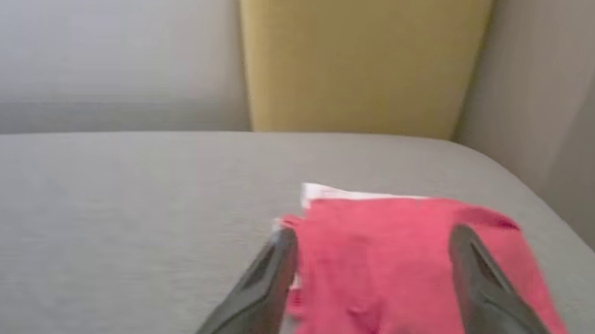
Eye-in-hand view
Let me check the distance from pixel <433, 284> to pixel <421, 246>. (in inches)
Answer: 1.1 inches or so.
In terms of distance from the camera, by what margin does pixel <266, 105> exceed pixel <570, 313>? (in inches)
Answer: Estimated 12.8 inches.
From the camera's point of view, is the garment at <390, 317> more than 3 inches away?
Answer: yes
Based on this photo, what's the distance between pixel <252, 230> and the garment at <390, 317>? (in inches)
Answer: ~5.9 inches
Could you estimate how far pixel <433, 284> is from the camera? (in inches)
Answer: 6.0 inches from the camera.
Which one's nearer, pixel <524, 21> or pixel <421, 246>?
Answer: Should be pixel <421, 246>.
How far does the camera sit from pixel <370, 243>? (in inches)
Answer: Somewhere near 7.0 inches.
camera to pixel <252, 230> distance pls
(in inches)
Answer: Somewhere near 10.5 inches.
